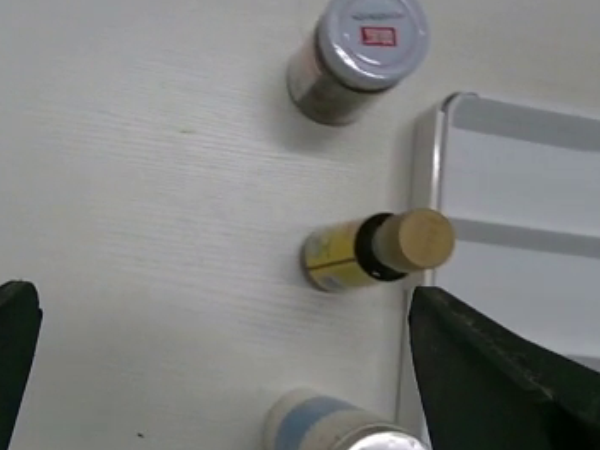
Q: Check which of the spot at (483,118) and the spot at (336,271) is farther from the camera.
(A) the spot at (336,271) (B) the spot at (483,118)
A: B
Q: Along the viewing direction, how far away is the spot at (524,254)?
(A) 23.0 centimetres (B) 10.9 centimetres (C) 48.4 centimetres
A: C
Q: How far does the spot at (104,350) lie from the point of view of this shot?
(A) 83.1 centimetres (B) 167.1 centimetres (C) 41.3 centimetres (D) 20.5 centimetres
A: C
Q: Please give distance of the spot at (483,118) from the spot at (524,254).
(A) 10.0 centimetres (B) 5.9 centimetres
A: A
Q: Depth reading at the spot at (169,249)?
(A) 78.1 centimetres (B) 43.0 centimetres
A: B
